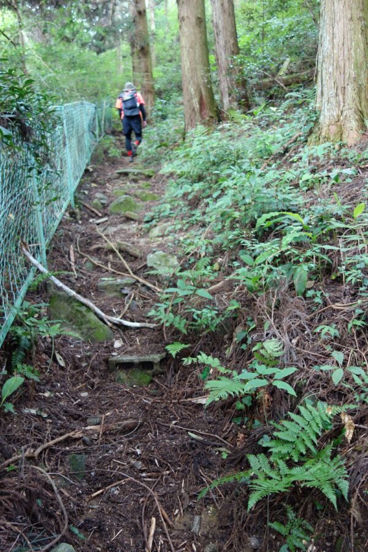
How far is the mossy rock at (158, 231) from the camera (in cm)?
665.6
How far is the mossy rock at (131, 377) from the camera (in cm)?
408.6
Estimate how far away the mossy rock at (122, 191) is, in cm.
881.2
